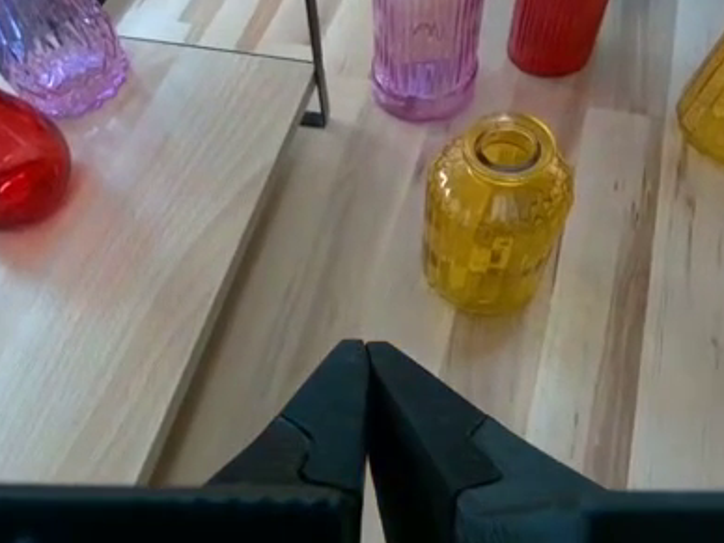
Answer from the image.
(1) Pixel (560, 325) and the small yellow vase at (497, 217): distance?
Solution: 8.8 cm.
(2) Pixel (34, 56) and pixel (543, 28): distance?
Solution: 28.6 cm.
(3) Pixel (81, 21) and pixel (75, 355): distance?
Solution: 17.6 cm.
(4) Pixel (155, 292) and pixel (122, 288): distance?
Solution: 1.7 cm.
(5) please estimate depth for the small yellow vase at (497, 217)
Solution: 24.4 cm.
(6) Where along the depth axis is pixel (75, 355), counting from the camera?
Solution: 26.0 cm.
